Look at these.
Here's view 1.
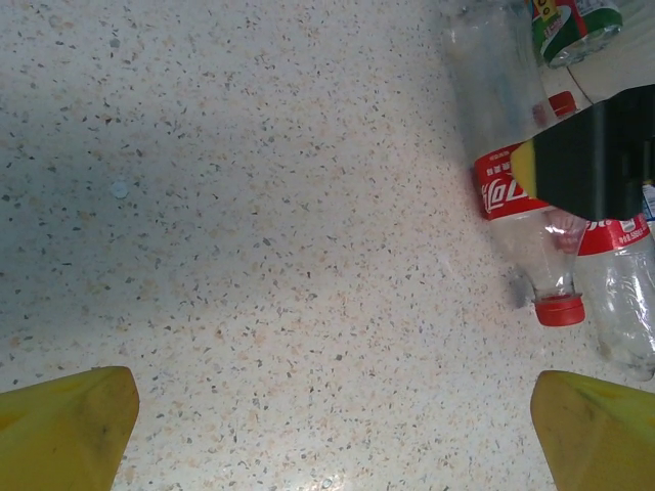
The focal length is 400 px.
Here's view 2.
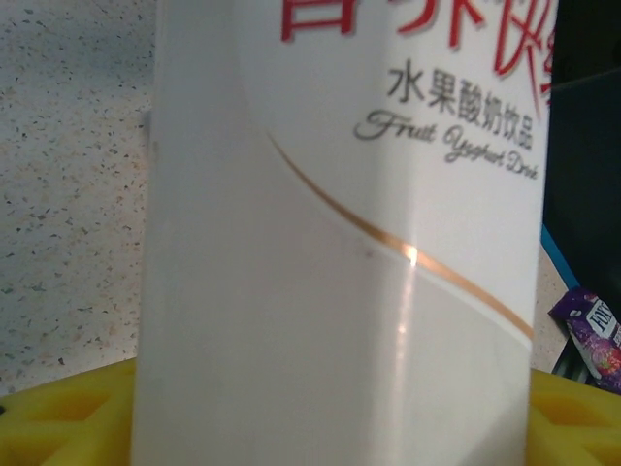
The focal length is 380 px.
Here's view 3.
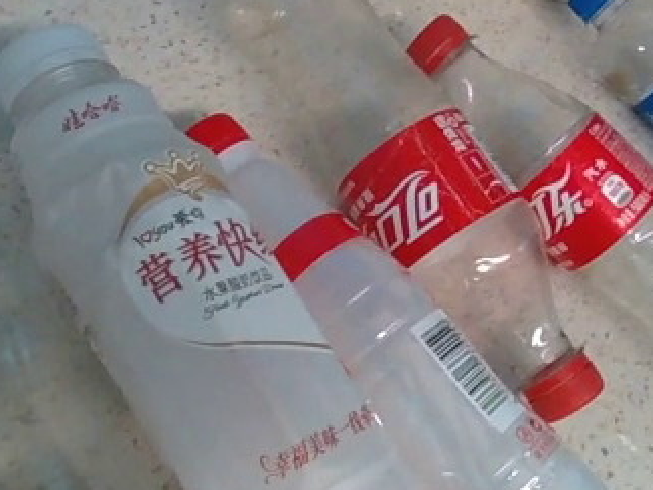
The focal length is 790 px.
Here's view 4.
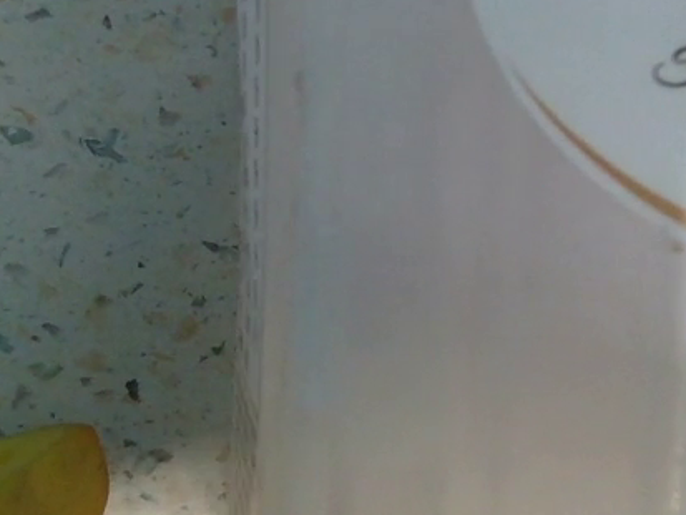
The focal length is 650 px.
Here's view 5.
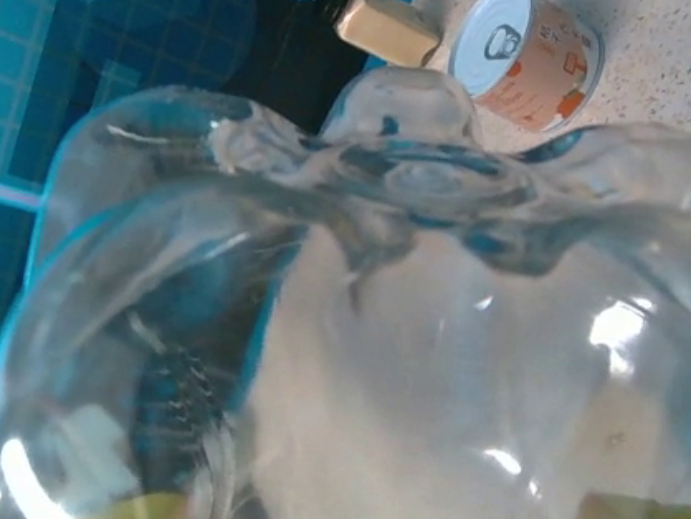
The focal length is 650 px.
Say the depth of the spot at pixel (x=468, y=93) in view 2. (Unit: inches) ~1.8 in.
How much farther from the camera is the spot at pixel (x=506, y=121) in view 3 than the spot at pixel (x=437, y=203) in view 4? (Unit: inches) 11.8 in.
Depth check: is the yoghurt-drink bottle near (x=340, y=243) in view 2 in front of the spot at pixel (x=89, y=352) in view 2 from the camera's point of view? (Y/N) Y.
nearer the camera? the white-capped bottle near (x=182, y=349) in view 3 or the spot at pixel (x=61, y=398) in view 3 The white-capped bottle near (x=182, y=349) in view 3.
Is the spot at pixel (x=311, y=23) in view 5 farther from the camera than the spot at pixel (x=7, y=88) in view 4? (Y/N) Y.
